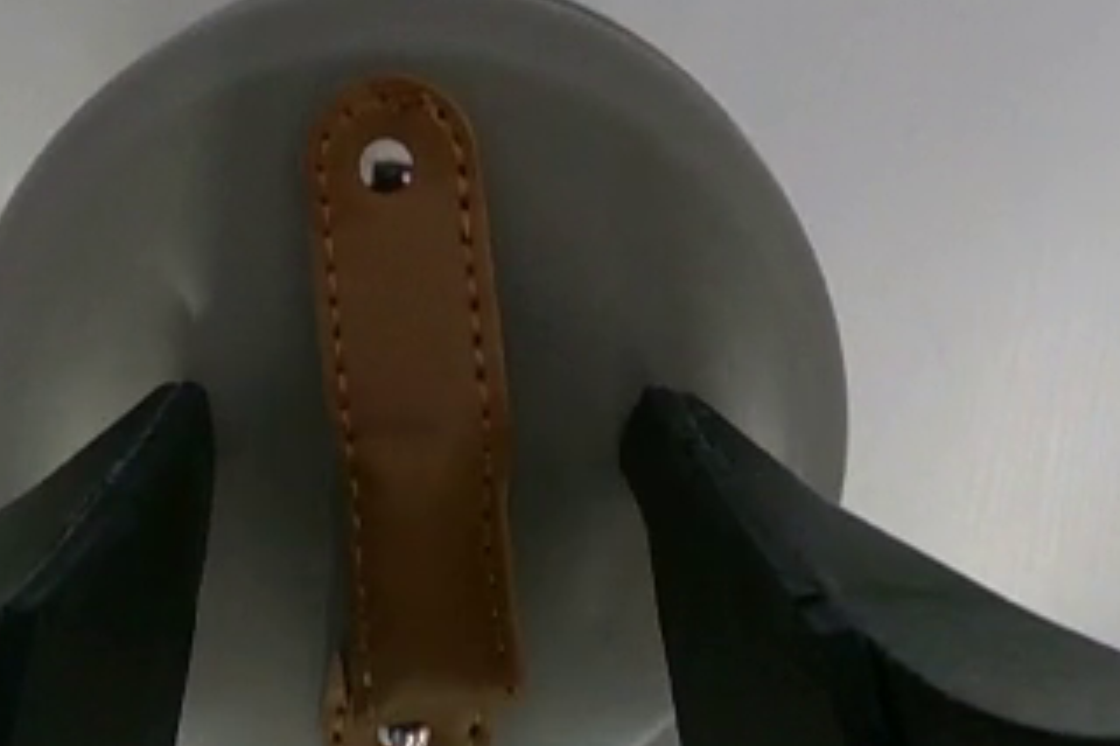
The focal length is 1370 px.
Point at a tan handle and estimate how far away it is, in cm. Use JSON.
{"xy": [397, 222], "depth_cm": 14.4}
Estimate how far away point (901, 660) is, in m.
0.077
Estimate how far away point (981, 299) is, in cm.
32.8
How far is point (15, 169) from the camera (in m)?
0.310
